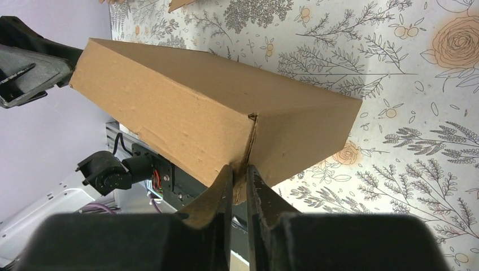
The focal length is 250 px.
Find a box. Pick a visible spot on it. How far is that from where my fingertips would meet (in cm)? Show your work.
Where the fingertips would meet: at (240, 168), depth ≈ 14.9 cm
Box: at (220, 113), depth ≈ 14.6 cm
Ahead = object depth − fingertip depth = 14.6 − 14.9 = -0.3 cm
Right of the fingertips ≈ -1.2 cm
Down from the fingertips ≈ -3.3 cm
Distance = √(ahead² + right² + down²) = √((-0.3)² + (-1.2)² + (-3.3)²) = 3.5 cm
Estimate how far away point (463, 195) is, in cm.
21.6
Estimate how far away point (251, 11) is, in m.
0.336
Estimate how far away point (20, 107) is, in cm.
62.6
